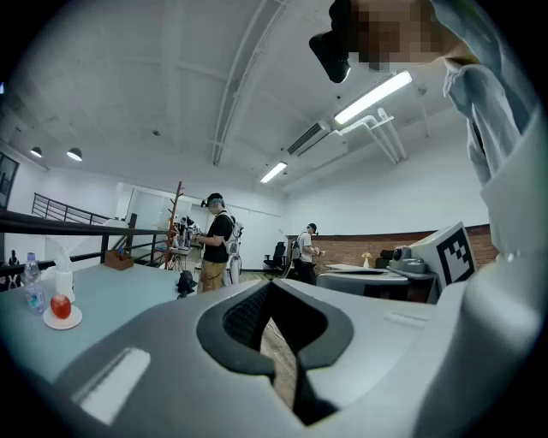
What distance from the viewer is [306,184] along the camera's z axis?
4.238 meters

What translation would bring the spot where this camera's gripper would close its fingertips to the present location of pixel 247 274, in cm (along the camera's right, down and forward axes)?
(-72.6, 178.2, 375.3)

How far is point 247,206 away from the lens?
444.3 centimetres

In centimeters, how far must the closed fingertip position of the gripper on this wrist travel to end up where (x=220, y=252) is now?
138.8

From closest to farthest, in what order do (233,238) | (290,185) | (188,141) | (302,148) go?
(233,238)
(302,148)
(188,141)
(290,185)

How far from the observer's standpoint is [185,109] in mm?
2042

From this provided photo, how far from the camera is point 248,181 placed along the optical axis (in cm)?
454.8

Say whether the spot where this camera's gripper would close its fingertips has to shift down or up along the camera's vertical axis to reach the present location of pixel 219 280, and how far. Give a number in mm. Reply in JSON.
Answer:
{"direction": "down", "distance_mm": 687}

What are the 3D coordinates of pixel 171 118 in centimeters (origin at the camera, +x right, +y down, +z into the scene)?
(-238.2, -236.9, 220.5)

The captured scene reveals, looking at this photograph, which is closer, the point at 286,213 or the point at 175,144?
the point at 175,144

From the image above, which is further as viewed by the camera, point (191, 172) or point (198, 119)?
point (191, 172)

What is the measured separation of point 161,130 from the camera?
2530mm

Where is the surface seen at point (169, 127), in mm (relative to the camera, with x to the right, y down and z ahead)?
(-2660, -2354, 2462)

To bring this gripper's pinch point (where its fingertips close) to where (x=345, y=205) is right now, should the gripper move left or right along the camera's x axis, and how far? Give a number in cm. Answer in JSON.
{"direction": "right", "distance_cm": 181.1}

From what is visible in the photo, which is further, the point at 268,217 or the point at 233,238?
the point at 268,217

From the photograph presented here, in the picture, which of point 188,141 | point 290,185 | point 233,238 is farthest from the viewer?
point 290,185

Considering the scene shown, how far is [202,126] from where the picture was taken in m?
2.597

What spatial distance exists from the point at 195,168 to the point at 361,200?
4788 millimetres

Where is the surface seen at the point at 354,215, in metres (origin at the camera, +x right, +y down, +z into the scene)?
(1.907, -0.029, 2.658)

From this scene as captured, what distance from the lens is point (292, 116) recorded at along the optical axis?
2159 mm

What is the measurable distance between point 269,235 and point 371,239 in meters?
3.236

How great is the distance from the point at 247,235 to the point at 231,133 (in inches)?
122.70

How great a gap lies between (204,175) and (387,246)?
16.986 ft

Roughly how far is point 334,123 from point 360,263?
2.793 meters

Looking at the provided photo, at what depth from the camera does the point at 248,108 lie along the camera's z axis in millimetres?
2080

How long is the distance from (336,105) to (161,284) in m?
3.239

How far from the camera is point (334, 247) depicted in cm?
300.2
